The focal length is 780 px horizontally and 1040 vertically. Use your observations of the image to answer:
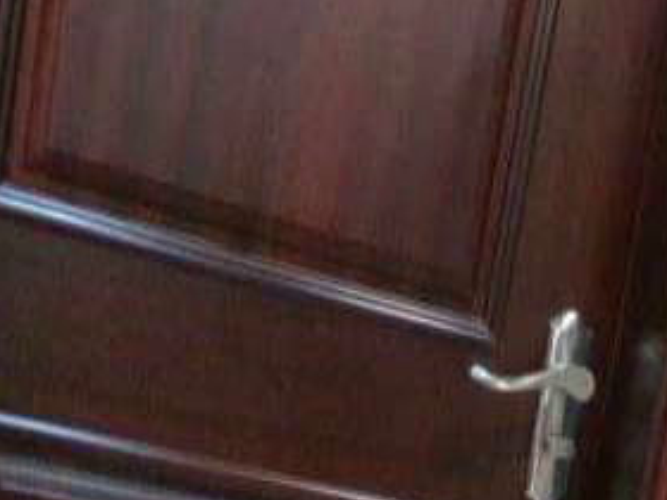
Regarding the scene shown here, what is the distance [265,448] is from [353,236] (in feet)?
0.53

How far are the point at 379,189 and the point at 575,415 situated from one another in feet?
0.81

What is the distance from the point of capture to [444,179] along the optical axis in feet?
2.35

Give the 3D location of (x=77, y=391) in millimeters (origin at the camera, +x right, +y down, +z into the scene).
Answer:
(-211, 92, 691)

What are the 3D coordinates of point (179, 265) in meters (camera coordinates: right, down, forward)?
(-0.127, 0.012, 0.697)

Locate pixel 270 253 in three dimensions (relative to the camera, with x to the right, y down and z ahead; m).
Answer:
(-0.051, 0.004, 0.703)

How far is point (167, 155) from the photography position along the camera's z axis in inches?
27.44

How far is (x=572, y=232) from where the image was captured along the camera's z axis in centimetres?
72.3

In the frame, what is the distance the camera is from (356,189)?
70.9cm

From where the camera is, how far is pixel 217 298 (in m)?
0.70

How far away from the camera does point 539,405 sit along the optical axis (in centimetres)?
71.6

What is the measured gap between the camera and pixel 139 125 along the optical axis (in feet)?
2.28

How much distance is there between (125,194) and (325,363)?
0.646 feet

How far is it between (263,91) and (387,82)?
108mm

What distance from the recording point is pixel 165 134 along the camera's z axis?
0.70 m

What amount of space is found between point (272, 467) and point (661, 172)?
41.2 cm

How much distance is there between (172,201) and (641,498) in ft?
1.47

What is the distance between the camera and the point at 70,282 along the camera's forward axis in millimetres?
690
